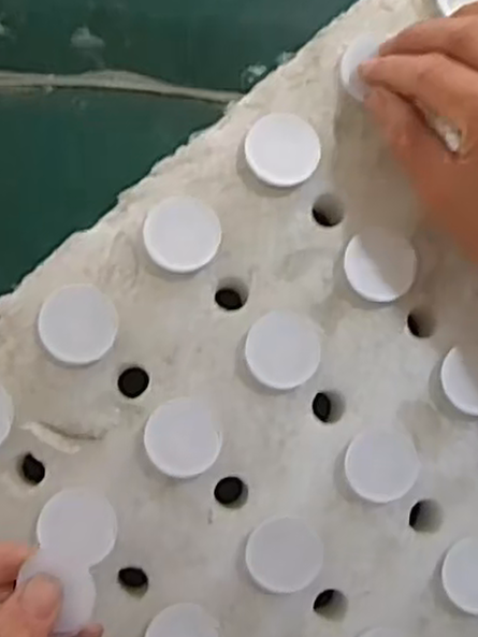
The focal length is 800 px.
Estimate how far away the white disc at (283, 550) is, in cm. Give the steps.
Opposite edges: (244, 555), (323, 555)
Physical size ≈ 3.7 cm
Size in pixels = 323 - 244 = 79 px
Distance from the camera = focal length * physical size / size in pixels = 800 * 3.7 / 79 = 37.5 cm
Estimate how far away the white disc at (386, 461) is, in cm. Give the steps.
Opposite edges: (342, 465), (420, 465)
Physical size ≈ 3.6 cm
Size in pixels = 420 - 342 = 78 px
Distance from the camera = focal length * physical size / size in pixels = 800 * 3.6 / 78 = 36.9 cm
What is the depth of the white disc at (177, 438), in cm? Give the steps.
Opposite edges: (182, 397), (182, 479)
Physical size ≈ 3.7 cm
Size in pixels = 479 - 397 = 82 px
Distance from the camera = focal length * physical size / size in pixels = 800 * 3.7 / 82 = 36.1 cm
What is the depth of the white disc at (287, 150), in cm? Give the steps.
Opposite edges: (243, 150), (321, 150)
Physical size ≈ 3.6 cm
Size in pixels = 321 - 243 = 78 px
Distance from the camera = focal length * physical size / size in pixels = 800 * 3.6 / 78 = 36.9 cm
